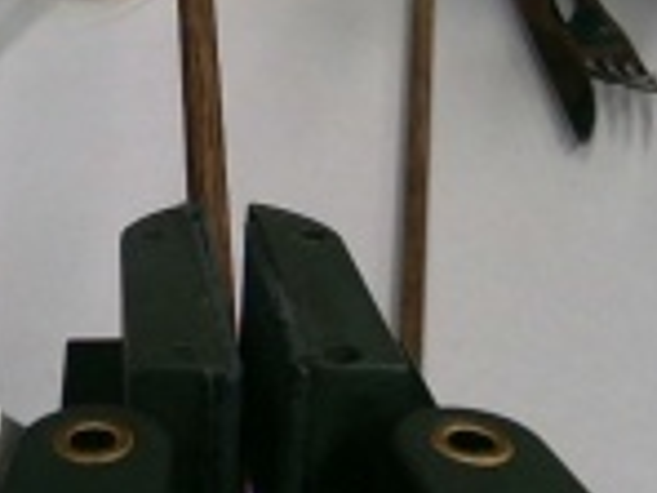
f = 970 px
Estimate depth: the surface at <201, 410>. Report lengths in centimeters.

7.6 centimeters

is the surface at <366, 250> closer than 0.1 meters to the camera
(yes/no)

no

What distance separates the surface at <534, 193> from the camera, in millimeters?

279 millimeters

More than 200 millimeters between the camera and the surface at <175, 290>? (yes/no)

no

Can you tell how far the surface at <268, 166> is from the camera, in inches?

10.2 inches

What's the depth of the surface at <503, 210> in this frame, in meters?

0.270 meters

